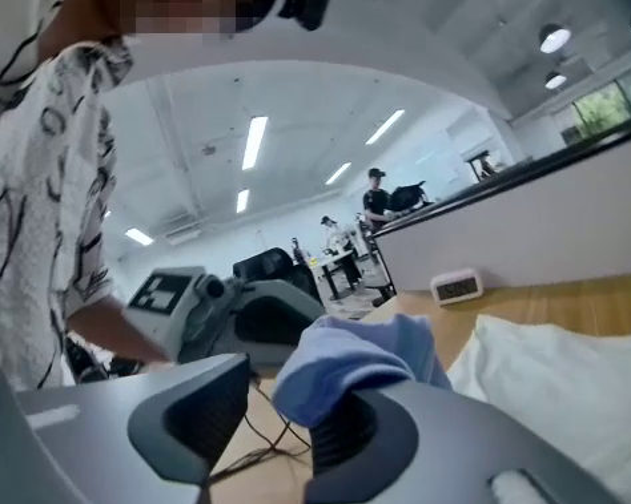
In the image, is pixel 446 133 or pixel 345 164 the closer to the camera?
pixel 446 133

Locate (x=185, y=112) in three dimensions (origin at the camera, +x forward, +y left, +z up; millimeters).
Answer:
(2105, 1709, 1987)

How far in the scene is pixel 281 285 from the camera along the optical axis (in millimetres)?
185

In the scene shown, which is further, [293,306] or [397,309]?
[397,309]

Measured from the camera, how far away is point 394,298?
29.24 inches

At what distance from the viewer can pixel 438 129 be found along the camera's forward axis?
3.830 meters

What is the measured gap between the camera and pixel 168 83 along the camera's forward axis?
1.523 m

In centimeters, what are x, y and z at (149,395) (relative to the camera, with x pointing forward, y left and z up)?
(4.1, 5.0, -4.6)

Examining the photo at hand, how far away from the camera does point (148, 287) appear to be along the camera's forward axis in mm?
151

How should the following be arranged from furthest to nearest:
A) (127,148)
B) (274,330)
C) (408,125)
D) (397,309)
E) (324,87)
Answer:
(408,125), (324,87), (127,148), (397,309), (274,330)

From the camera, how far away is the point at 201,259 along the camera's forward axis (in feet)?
15.414

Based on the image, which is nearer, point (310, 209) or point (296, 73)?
point (296, 73)

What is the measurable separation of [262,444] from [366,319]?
486mm

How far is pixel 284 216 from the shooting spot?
5.448 meters

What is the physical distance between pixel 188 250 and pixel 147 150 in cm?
304.7

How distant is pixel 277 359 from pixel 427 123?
5.487 meters

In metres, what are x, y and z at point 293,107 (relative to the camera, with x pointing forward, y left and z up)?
(3.184, 0.306, 2.612)

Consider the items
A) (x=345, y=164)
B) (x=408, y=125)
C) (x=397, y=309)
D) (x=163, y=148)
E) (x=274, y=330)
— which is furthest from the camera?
(x=345, y=164)

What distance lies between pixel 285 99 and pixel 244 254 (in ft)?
12.004

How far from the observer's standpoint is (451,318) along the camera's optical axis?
17.86 inches

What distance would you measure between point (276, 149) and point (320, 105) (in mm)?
1360

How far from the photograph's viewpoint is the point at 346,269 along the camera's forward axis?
162.91 inches

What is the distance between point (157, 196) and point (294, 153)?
3.330 metres
